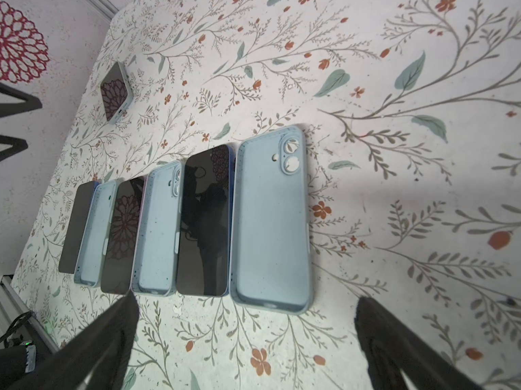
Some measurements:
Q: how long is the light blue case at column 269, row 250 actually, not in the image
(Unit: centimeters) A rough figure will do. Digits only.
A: 16
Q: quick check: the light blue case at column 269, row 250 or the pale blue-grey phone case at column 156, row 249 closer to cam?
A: light blue case
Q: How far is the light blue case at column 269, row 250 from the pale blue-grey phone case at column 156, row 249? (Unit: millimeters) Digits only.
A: 155
